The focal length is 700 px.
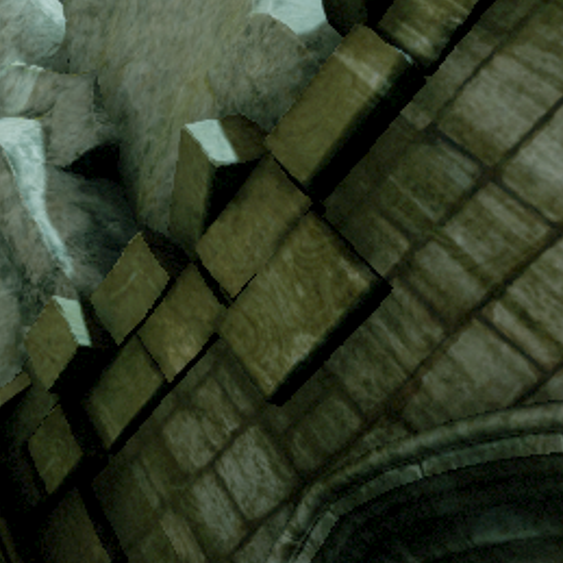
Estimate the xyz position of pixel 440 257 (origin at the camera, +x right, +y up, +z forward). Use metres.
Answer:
(0.82, 0.09, 4.05)

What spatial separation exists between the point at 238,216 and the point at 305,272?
2.34 ft

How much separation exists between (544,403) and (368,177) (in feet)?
5.52

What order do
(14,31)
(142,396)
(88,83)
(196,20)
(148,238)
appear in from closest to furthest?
(142,396) < (148,238) < (196,20) < (88,83) < (14,31)

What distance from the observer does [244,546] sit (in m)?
4.22

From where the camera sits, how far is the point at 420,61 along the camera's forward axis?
14.3ft

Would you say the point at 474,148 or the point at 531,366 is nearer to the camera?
the point at 531,366

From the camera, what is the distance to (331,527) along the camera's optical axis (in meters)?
3.91

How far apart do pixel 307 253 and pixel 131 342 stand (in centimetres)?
157

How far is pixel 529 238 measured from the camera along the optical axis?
3815 mm

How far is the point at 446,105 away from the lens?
14.0ft

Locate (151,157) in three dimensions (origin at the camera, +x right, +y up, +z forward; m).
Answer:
(-1.15, 1.02, 6.17)

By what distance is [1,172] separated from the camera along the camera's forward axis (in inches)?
247

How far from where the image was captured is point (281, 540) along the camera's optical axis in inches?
155

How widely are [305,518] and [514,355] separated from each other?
1403mm

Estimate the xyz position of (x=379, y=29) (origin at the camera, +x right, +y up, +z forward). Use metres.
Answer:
(0.51, 1.39, 4.55)

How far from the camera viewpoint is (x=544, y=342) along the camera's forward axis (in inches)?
143

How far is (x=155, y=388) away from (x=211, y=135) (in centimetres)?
173

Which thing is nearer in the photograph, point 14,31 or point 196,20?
point 196,20

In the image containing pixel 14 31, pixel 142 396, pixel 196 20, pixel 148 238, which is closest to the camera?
pixel 142 396

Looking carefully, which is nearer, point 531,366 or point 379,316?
point 531,366

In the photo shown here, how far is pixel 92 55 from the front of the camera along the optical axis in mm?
7579

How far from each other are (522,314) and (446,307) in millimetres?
380
